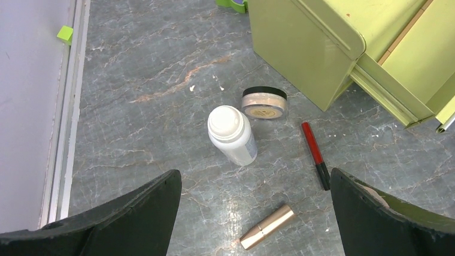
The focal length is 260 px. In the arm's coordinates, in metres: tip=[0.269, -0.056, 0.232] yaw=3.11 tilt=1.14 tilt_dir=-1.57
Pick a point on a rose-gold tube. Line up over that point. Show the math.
Rose-gold tube: at (267, 226)
Where the gripper would land: (266, 196)
Gap right in the image ≈ 0.002 m
Gap up in the image ≈ -0.040 m
Image right, in the arm's axes = (cos(yaw), sin(yaw)) = (cos(3.11), sin(3.11)) = (-1.000, 0.032)
Image up, in the arm's axes = (-sin(yaw), cos(yaw)) = (-0.032, -1.000)
Move = gap right · image right + gap up · image up = 0.002 · (-1.000, 0.032) + (-0.040) · (-0.032, -1.000) = (-0.001, 0.040) m
Target = tip + move = (0.269, -0.056) + (-0.001, 0.040) = (0.268, -0.016) m
Distance to move = √((-0.001)² + 0.040²) = 0.040 m
Lined up to begin with (within 0.02 m)? 0.040 ≥ 0.02, so no
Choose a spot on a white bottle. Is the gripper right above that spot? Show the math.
White bottle: at (232, 135)
Where the gripper would land: (266, 196)
Gap right in the image ≈ -0.027 m
Gap up in the image ≈ 0.047 m
Image right, in the arm's axes = (cos(yaw), sin(yaw)) = (cos(3.11), sin(3.11)) = (-1.000, 0.032)
Image up, in the arm's axes = (-sin(yaw), cos(yaw)) = (-0.032, -1.000)
Move = gap right · image right + gap up · image up = -0.027 · (-1.000, 0.032) + 0.047 · (-0.032, -1.000) = (0.025, -0.048) m
Target = tip + move = (0.269, -0.056) + (0.025, -0.048) = (0.294, -0.104) m
Distance to move = √(0.025² + (-0.048)²) = 0.054 m
Lined up (within 0.02 m)? 0.054 ≥ 0.02, so no
